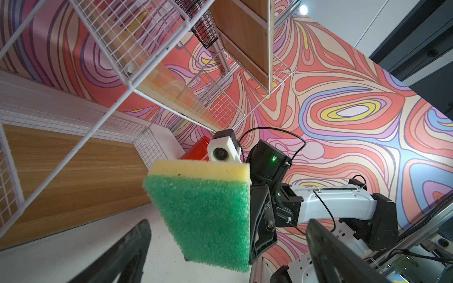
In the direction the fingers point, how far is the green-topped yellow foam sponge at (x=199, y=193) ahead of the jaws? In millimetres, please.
8 millimetres forward.

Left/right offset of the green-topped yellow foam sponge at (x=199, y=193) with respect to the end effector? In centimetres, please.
Roughly 1.7 centimetres left.

